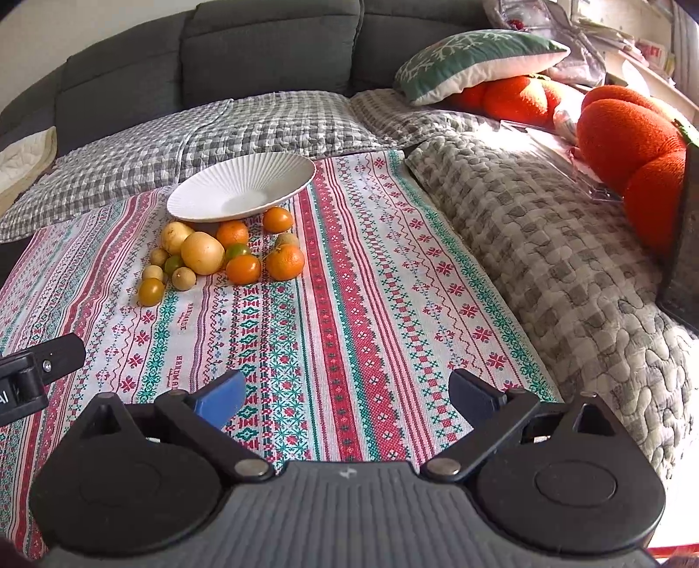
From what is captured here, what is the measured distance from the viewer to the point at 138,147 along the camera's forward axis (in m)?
0.531

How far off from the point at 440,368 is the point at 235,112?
2.675ft

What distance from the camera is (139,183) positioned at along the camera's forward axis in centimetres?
48.4

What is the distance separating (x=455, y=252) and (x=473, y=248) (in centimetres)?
4.2

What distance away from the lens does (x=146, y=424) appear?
0.249ft

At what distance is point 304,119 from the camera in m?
0.558

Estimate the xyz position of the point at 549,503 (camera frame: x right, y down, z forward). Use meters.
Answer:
(0.035, 0.036, 0.040)

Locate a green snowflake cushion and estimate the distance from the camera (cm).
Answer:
(476, 59), 46.0 cm

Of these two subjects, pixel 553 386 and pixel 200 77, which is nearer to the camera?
pixel 553 386

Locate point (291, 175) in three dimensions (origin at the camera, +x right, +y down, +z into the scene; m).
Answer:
(-0.078, -0.172, 0.438)

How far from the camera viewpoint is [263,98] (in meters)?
0.787

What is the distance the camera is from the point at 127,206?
46.2 centimetres

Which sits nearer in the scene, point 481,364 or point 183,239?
point 481,364

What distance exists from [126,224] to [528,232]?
552mm

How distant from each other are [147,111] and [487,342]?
3.792 ft

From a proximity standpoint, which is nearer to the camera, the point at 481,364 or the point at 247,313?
the point at 481,364

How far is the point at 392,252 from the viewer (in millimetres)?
338

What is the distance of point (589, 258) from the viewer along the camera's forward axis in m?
0.232
